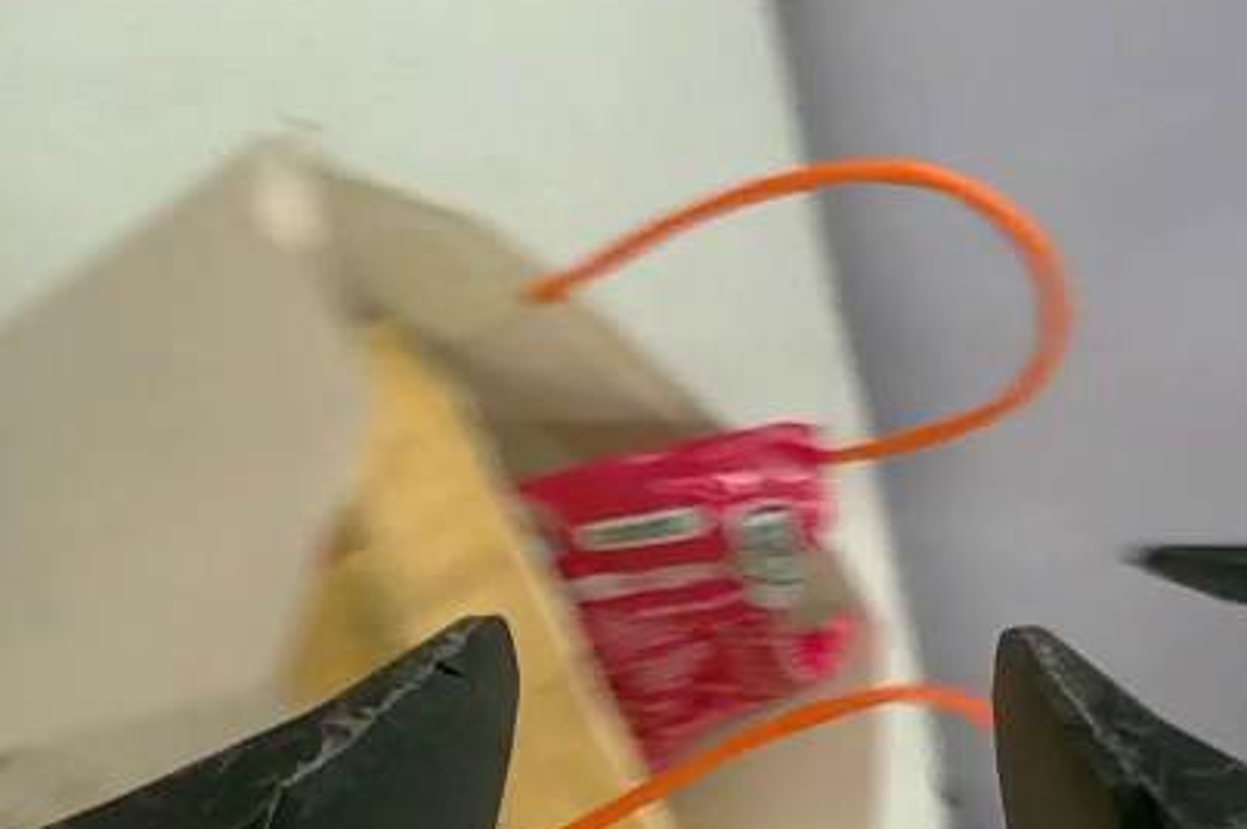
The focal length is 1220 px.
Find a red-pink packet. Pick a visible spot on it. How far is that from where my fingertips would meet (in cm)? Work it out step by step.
Where the fingertips would meet: pixel (749, 649), depth ≈ 14.9 cm
Red-pink packet: pixel (694, 579), depth ≈ 31.1 cm
Ahead = object depth - fingertip depth = 31.1 - 14.9 = 16.2 cm
Right of the fingertips ≈ -2.0 cm
Down from the fingertips ≈ 0.0 cm
Total distance = sqrt(ahead^2 + right^2 + down^2) = sqrt(16.2^2 + (-2.0)^2 + 0.0^2) = 16.3 cm
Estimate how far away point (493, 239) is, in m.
0.263
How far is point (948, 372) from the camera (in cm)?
86.3
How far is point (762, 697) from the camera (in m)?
0.339
